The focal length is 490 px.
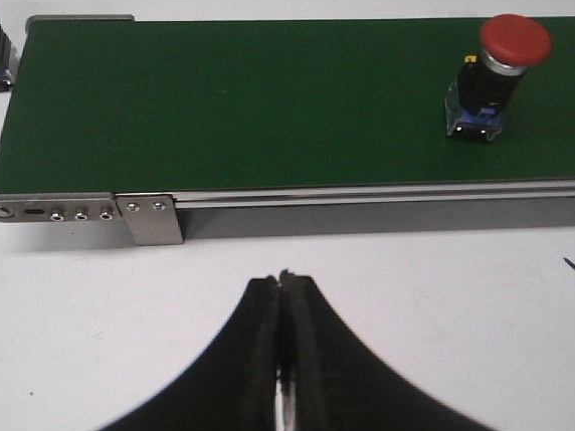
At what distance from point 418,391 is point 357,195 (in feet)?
0.833

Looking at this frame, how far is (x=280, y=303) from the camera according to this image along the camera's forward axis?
0.318 feet

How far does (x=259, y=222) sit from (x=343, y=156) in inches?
3.56

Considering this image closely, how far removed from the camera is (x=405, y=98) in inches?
13.84

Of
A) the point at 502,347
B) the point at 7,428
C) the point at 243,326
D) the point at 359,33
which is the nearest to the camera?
the point at 243,326

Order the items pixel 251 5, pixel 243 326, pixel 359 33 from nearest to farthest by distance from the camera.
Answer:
pixel 243 326, pixel 359 33, pixel 251 5

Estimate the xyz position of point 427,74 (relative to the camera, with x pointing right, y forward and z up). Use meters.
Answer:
(0.103, 0.364, 0.103)

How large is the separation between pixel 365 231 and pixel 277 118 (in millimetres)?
112

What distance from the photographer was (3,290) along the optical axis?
339 millimetres

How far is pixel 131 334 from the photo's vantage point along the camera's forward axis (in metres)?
0.331

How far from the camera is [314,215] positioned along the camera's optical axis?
0.384m

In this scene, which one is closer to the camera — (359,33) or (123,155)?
(123,155)

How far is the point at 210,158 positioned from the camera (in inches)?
12.46

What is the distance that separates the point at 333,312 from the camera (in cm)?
9.3

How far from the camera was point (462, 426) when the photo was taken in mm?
57

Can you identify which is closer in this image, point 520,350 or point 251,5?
point 520,350

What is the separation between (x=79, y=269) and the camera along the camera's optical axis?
1.148 ft

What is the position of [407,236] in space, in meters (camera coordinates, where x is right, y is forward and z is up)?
(0.091, 0.381, -0.016)

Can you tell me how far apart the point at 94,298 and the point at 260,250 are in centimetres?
11.9

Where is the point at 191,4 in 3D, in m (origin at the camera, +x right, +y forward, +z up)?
(-0.094, 0.481, 0.207)

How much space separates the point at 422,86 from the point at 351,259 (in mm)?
136

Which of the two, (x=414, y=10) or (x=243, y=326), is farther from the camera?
(x=414, y=10)

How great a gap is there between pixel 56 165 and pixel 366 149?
7.78 inches
